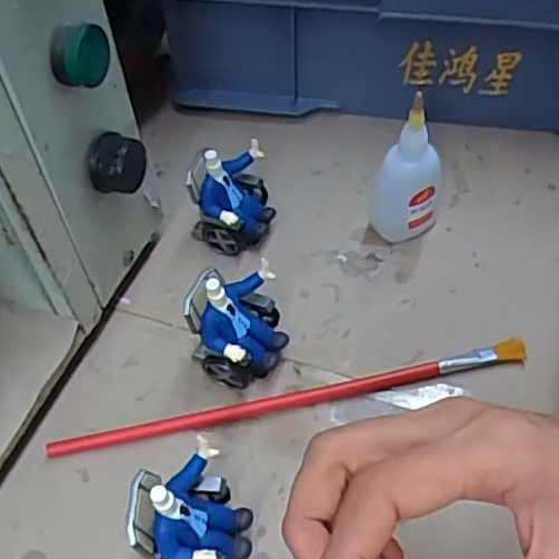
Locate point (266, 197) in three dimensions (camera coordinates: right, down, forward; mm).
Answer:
(-9, -53, 451)

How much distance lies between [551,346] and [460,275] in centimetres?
7.0

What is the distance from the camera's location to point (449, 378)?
382mm

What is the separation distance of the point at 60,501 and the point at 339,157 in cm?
28.8

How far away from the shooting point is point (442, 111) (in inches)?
19.56

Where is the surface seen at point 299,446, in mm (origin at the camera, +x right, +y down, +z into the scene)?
(10, 87, 366)

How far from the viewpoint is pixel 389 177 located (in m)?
0.410

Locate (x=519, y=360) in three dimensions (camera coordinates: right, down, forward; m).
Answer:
(0.130, 0.044, 0.384)

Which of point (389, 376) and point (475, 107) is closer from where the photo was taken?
point (389, 376)

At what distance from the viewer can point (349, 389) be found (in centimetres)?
37.9

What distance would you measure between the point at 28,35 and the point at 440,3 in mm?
241

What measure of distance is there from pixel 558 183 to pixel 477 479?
0.318 metres

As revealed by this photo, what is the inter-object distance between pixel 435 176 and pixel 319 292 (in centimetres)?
9.7

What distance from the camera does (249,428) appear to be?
375mm

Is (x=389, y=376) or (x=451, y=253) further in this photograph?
(x=451, y=253)

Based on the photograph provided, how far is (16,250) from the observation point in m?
0.340

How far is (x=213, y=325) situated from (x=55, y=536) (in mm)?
131

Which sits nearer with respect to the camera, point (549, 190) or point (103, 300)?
point (103, 300)

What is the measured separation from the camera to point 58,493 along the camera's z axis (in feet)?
1.170

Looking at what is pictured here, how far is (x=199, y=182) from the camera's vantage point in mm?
421

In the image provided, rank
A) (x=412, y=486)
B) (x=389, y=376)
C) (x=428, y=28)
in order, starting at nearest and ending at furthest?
(x=412, y=486) → (x=389, y=376) → (x=428, y=28)

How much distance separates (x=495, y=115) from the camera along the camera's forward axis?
497 mm

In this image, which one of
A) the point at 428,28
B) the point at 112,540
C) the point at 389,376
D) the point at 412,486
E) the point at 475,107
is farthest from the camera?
the point at 475,107
